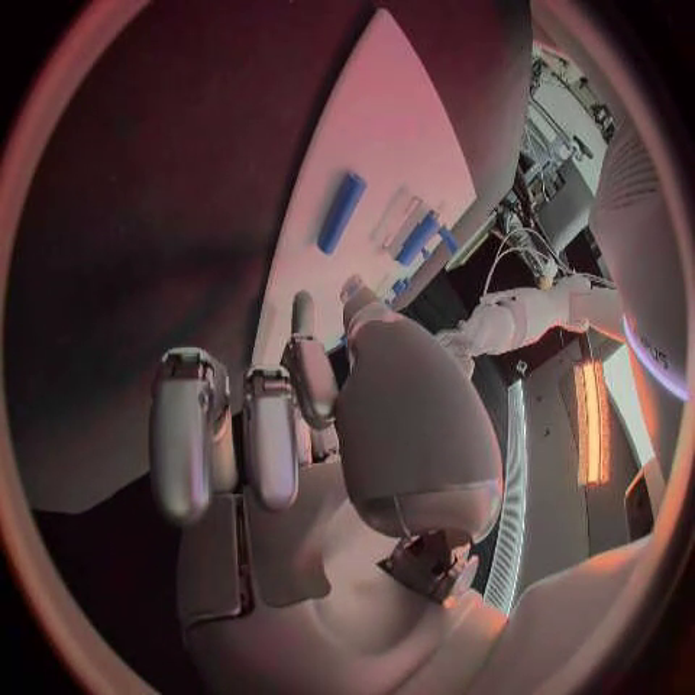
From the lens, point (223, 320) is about 13.6 centimeters away.
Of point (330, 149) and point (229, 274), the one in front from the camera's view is point (330, 149).
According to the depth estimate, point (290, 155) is 8.0 centimeters from the camera.
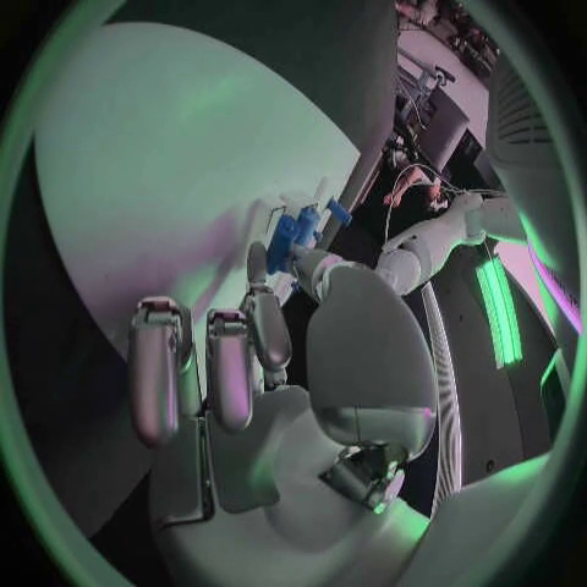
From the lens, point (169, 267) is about 7.4 centimeters away.
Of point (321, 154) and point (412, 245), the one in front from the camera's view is point (321, 154).
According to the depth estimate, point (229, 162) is 7.0 centimeters from the camera.
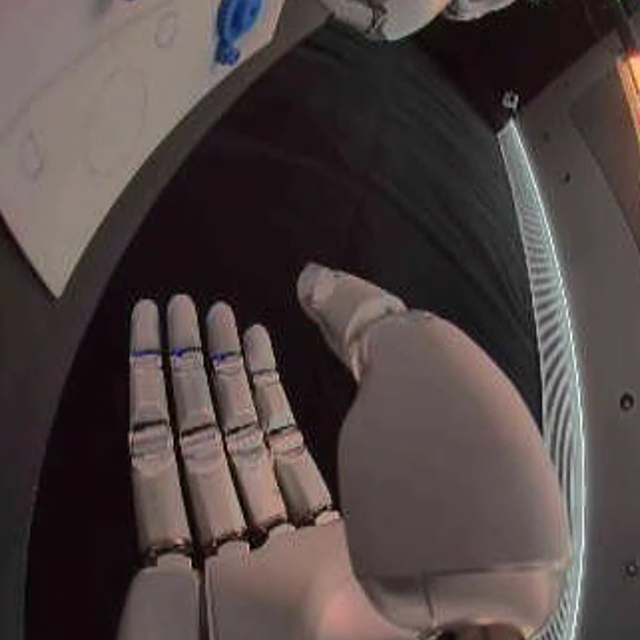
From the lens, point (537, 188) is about 171.4 centimeters away.
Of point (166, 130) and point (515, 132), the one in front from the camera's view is point (166, 130).
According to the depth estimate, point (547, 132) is 165.4 centimeters from the camera.
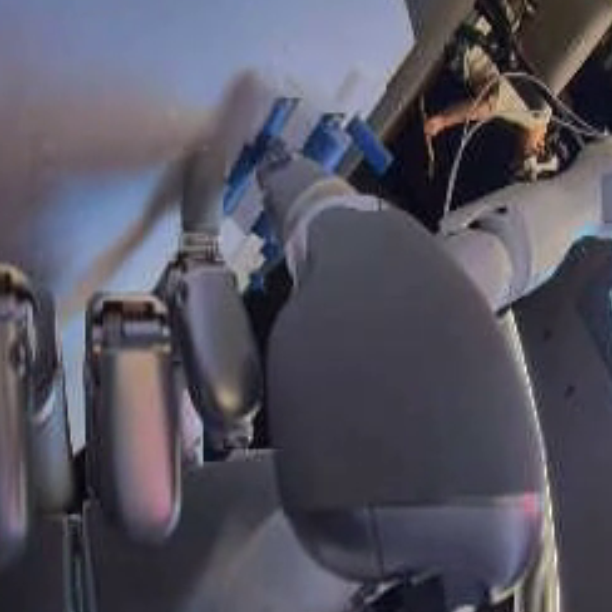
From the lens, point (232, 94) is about 10.4 centimeters away.
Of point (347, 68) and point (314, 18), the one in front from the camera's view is point (314, 18).
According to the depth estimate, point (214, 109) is 10.2 centimeters from the camera.
